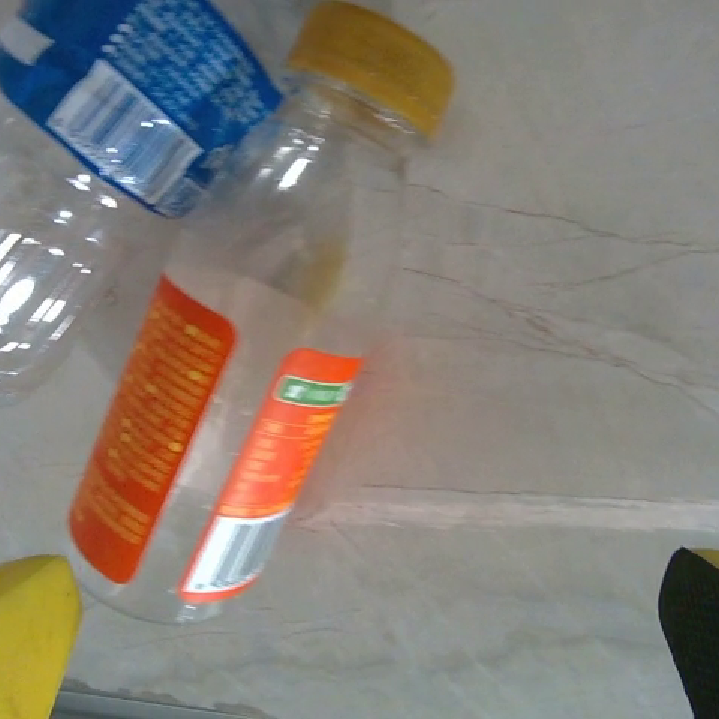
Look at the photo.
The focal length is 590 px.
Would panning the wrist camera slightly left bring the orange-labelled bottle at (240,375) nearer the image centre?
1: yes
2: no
1
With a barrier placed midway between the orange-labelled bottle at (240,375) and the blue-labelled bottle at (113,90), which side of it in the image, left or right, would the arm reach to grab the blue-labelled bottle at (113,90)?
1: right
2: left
2
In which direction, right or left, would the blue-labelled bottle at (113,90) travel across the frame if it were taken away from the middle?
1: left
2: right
1
